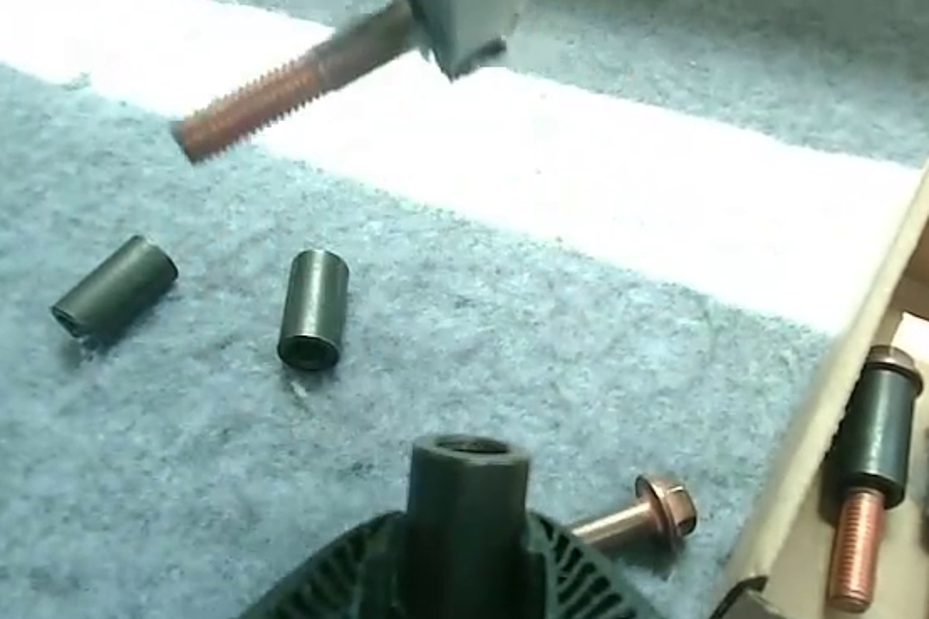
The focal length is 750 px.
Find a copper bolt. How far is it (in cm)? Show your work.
Location: (358, 49)
Endpoints: (182, 147), (412, 19)
Apparent size = √((412 - 182)² + (147 - 19)²) = 263 px
Physical size ≈ 4.4 cm
Distance = focal length × physical size / apparent size = 750 × 4.4 / 263 = 12.5 cm
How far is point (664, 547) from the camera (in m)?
0.194
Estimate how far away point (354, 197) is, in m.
0.268
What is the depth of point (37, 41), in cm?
32.1
